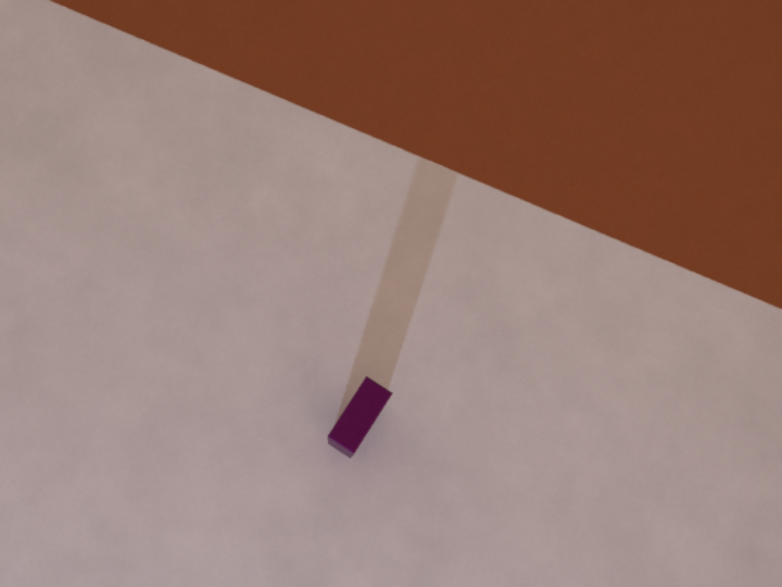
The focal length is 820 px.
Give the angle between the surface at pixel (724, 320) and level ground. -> ~0 degrees
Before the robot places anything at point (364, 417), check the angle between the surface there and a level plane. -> ~0 degrees
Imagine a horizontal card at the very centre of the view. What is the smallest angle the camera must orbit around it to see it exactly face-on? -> ~13 degrees
